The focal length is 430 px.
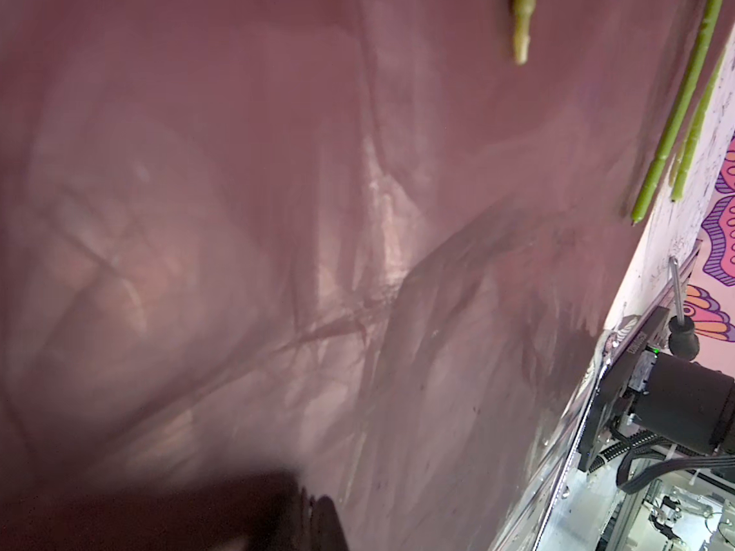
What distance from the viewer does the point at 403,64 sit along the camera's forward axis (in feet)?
0.237

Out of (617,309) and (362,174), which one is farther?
(617,309)

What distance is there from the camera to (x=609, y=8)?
0.125 meters

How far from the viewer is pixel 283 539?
0.078m

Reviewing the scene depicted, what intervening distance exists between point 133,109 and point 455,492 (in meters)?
0.166

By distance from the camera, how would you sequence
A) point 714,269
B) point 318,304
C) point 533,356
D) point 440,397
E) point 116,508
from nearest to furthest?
point 116,508 → point 318,304 → point 440,397 → point 533,356 → point 714,269

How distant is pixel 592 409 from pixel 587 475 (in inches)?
4.20

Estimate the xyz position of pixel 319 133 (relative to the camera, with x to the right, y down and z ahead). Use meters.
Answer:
(-0.008, -0.020, 0.064)

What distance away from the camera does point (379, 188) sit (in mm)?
79

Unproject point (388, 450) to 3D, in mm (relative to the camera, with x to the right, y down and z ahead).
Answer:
(4, 43, 117)

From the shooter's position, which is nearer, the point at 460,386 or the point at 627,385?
the point at 460,386

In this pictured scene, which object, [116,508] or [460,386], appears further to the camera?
[460,386]

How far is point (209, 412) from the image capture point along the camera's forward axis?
0.219ft

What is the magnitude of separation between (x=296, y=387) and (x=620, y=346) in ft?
1.225

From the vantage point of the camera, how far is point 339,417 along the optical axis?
0.314 feet

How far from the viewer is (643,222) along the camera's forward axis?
0.978 feet

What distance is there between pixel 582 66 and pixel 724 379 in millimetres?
364

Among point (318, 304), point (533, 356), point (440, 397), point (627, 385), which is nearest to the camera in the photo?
point (318, 304)

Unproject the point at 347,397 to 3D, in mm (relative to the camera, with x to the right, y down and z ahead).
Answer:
(-5, 25, 95)

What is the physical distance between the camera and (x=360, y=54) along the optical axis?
0.212 ft

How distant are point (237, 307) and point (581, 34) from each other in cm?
10.8

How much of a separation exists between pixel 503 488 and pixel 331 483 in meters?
0.155

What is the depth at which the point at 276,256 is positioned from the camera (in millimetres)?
67
